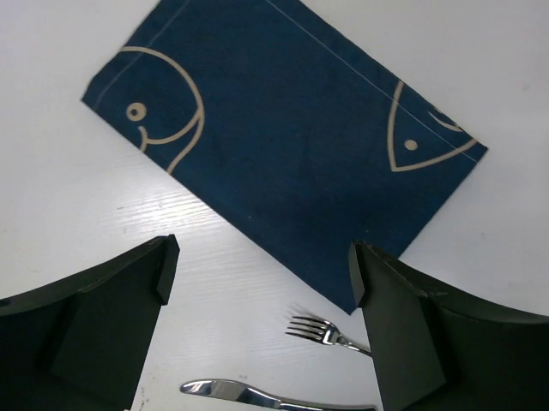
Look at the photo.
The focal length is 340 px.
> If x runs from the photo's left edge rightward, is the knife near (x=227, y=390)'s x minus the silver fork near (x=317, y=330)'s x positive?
no
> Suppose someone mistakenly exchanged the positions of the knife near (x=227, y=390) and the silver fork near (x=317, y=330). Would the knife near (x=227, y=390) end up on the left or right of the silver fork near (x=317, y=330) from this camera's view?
right
